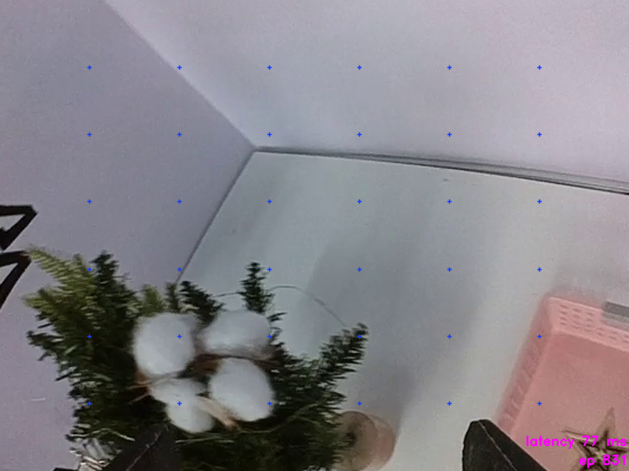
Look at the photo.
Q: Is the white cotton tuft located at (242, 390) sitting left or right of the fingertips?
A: Left.
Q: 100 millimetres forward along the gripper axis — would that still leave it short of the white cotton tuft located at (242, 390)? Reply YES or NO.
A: NO.
